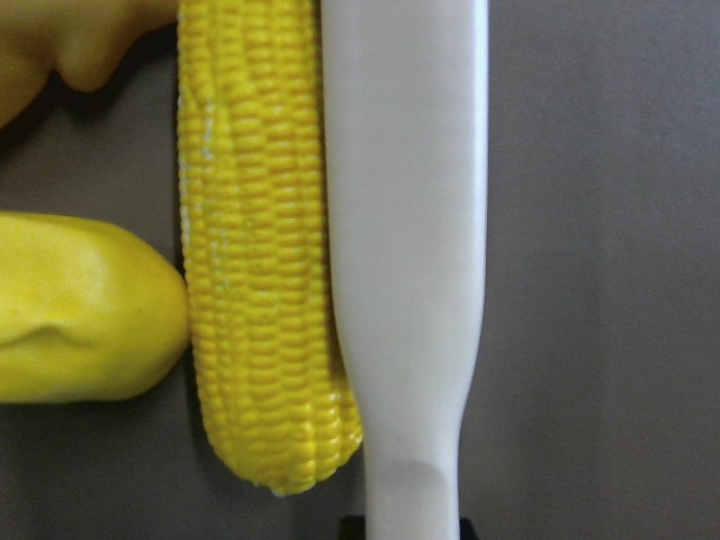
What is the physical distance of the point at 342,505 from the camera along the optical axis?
0.654 feet

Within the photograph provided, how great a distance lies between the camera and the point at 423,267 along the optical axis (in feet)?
0.351

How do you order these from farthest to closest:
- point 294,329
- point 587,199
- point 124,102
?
point 587,199 > point 124,102 > point 294,329

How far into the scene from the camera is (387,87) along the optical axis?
0.106 meters

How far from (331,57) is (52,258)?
0.089 m

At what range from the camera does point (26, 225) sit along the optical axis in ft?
0.448

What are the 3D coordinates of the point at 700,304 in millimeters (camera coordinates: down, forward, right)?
(14, 200, 131)

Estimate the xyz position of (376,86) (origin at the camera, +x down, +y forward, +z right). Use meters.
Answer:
(-0.037, 0.107, 0.003)

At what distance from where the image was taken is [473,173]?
0.107 metres

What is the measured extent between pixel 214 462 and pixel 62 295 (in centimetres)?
8.9

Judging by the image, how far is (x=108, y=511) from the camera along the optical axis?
0.189 metres

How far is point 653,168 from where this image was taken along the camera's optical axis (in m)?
0.188

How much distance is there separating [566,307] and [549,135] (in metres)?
0.063

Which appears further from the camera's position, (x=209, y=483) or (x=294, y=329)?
(x=209, y=483)

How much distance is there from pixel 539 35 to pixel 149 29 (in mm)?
126

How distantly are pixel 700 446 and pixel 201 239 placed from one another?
0.212 m

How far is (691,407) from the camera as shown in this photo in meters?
0.209

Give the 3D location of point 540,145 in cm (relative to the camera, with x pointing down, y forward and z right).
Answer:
(-4.3, 18.2, 6.3)

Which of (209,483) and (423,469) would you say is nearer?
(423,469)

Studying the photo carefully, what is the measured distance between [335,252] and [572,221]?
0.361 ft

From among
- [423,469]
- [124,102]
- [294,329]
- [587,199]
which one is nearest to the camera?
[423,469]

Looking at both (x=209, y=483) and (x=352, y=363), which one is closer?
(x=352, y=363)

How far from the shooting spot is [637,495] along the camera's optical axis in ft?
0.700
